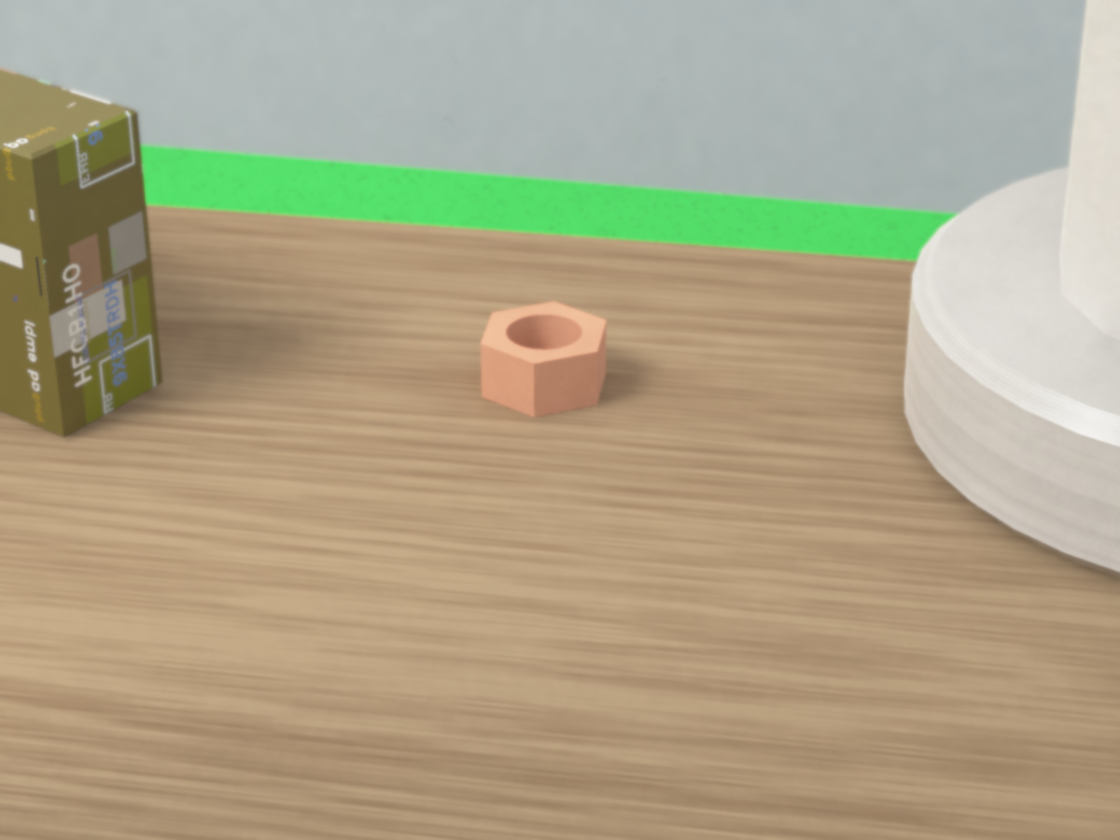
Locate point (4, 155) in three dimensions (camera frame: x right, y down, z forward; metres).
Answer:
(-0.113, -0.054, 0.510)

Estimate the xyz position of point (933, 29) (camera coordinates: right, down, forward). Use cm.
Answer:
(13.9, -14.6, 93.4)

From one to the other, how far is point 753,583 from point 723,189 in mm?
511

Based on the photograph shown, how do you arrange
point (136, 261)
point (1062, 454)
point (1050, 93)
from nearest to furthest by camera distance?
point (1062, 454) < point (136, 261) < point (1050, 93)

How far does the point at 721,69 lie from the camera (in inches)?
37.76

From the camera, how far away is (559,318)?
21.98 inches

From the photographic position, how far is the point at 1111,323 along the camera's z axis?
50.2cm

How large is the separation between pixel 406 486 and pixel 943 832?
0.148m

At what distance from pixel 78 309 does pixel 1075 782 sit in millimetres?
230

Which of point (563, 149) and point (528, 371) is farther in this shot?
point (563, 149)

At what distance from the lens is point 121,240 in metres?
0.534

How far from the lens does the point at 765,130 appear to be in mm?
968

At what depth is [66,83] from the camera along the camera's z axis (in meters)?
1.021

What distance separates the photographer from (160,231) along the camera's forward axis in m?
0.628

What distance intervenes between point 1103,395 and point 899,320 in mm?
108

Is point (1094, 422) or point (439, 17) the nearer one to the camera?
point (1094, 422)

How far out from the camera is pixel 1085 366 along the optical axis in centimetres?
49.2
